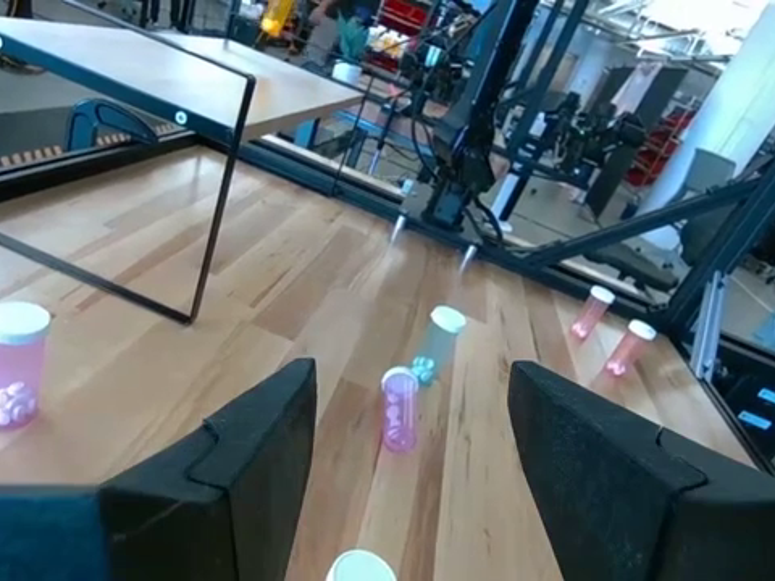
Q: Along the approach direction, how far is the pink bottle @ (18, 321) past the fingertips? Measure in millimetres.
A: 122 mm
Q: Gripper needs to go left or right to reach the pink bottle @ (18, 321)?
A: Left
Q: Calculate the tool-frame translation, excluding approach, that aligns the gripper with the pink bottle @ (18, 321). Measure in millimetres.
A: Left: 174 mm / down: 38 mm
